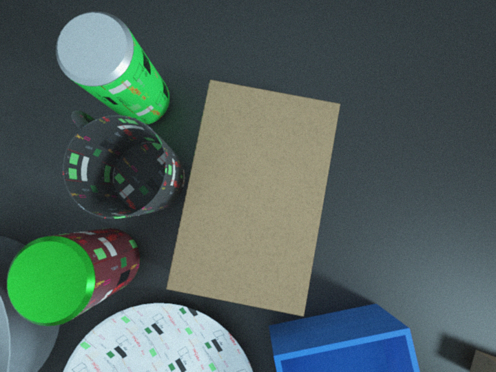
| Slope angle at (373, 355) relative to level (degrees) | 0 deg |
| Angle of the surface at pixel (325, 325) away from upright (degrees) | 0 deg |
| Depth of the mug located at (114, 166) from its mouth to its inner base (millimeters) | 88 mm |
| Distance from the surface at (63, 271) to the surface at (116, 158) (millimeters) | 148 mm |
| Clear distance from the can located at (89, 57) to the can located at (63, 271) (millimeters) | 129 mm |
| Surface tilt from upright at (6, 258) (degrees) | 10 deg |
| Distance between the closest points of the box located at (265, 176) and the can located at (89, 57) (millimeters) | 55 mm |
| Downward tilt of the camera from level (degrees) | 85 deg |
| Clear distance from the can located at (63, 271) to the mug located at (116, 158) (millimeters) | 24 mm |
